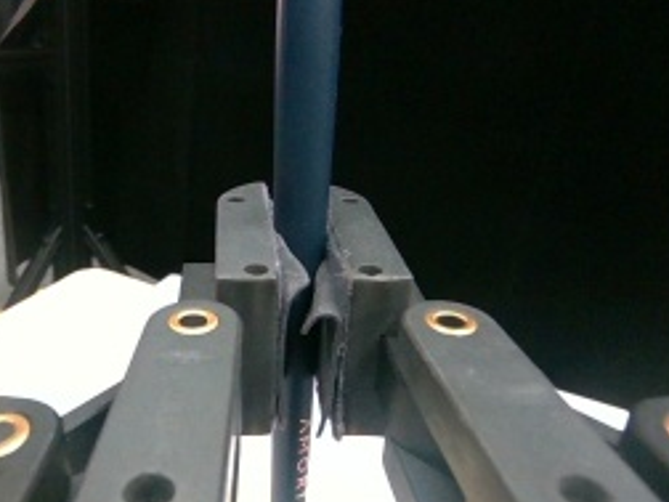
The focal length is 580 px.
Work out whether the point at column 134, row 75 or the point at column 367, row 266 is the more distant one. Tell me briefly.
That's the point at column 134, row 75.
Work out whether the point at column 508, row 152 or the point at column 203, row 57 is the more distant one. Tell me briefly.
That's the point at column 203, row 57.
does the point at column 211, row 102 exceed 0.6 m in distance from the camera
Yes
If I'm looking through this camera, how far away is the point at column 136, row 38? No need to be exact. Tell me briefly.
I'd estimate 1.14 m.
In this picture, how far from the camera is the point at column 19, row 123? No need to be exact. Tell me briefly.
Depth: 1.24 m.
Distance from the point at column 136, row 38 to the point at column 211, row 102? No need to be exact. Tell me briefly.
approx 0.21 m
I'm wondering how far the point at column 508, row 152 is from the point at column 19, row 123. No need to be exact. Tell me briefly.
That's roughly 1.04 m.
